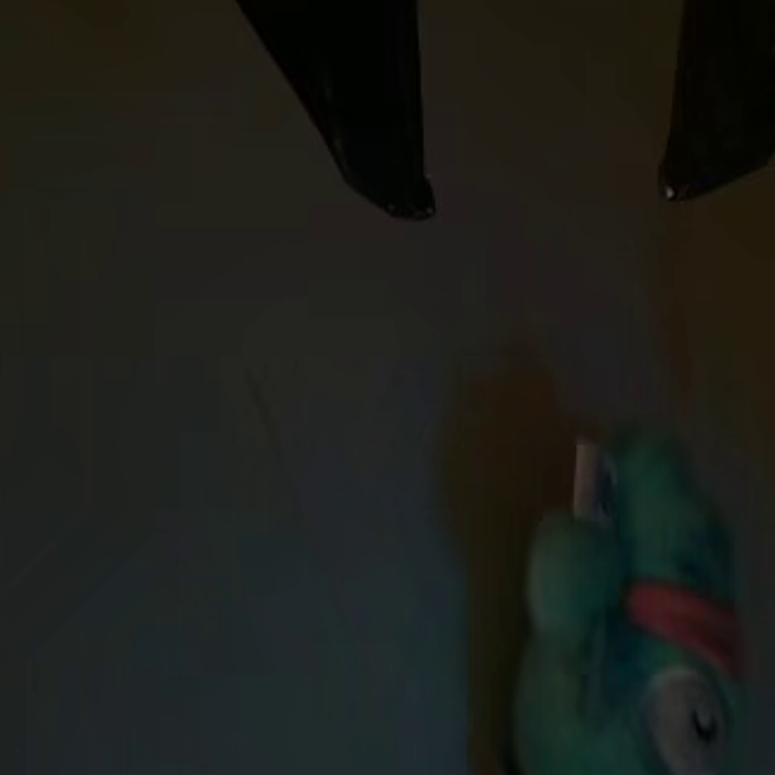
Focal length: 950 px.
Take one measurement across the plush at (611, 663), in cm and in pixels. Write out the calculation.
True span ≈ 4.8 cm
Opposite edges: (521, 657), (743, 674)
Span in pixels = √((743 − 521)² + (674 − 657)²) = 223 px
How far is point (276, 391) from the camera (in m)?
0.18
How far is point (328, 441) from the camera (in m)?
0.19
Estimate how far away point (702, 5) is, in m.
0.09
